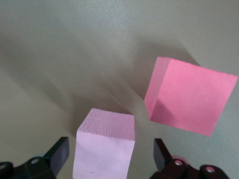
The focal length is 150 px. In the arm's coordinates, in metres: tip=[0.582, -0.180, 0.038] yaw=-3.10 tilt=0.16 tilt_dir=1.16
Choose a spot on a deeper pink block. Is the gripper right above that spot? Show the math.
Deeper pink block: pixel (190, 97)
Spot straight below the gripper: (111, 145)
Error right in the picture: about 0.074 m
Error up in the picture: about 0.062 m
Picture right, in the arm's axes = (cos(yaw), sin(yaw)) = (cos(-3.10), sin(-3.10)) = (-0.999, -0.042)
Picture up, in the arm's axes = (-sin(yaw), cos(yaw)) = (0.042, -0.999)
Move = error right * picture right + error up * picture up = 0.074 * (-0.999, -0.042) + 0.062 * (0.042, -0.999) = (-0.071, -0.065) m
New position = tip + move = (0.582, -0.180) + (-0.071, -0.065) = (0.511, -0.245) m
Distance to move = sqrt((-0.071)^2 + (-0.065)^2) = 0.096 m
Lined up (within 0.02 m)? 0.096 >= 0.02, so no
